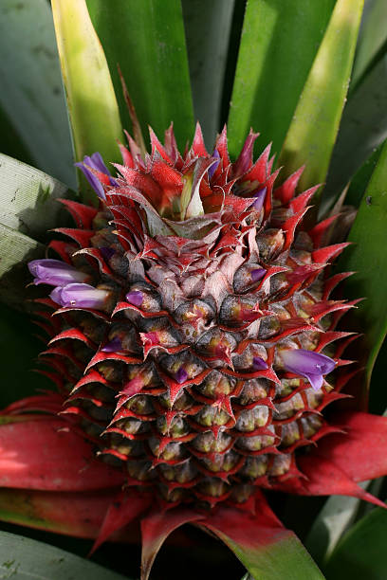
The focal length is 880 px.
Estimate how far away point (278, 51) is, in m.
0.264
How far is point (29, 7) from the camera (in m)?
0.288
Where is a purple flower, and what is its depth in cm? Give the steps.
Location: (55, 272)
Edges: (28, 268), (89, 277)
Apparent span = √((89 − 28)² + (277 − 268)²) = 62 px
Actual span ≈ 1.6 cm
Distance = focal length × actual span ÷ apparent span = 880 × 1.6 ÷ 62 = 22.7 cm
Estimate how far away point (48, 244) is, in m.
0.251
